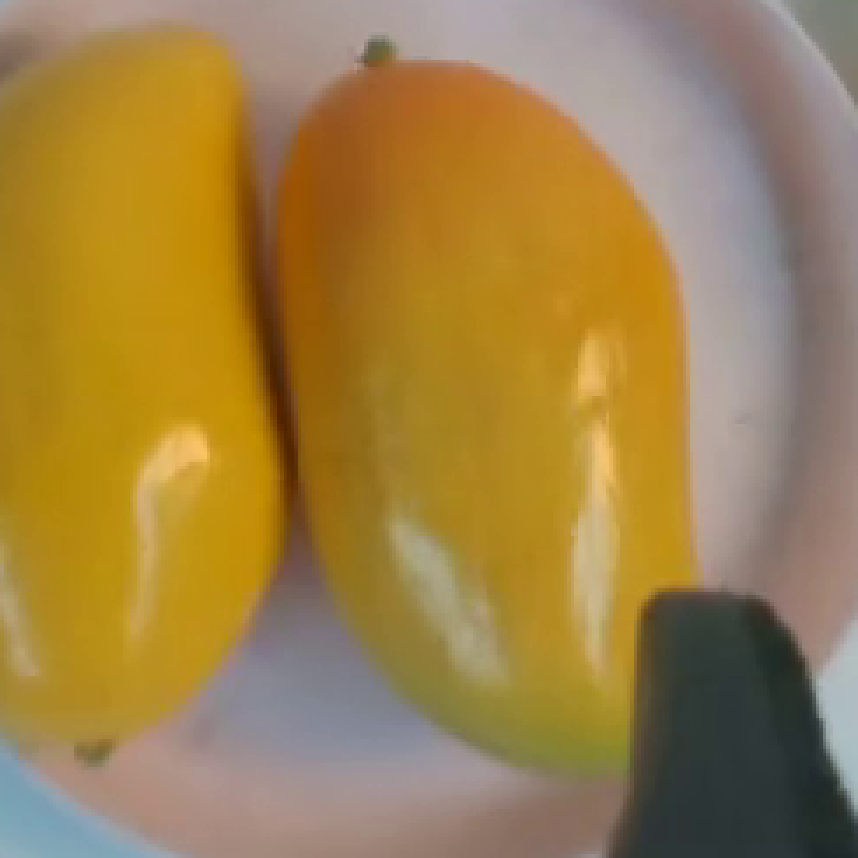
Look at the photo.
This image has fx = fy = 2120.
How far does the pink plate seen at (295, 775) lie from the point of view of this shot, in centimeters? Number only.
37.4
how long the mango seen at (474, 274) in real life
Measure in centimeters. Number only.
11.1
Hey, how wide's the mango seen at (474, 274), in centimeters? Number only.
6.3
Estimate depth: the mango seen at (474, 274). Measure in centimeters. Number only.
32.1
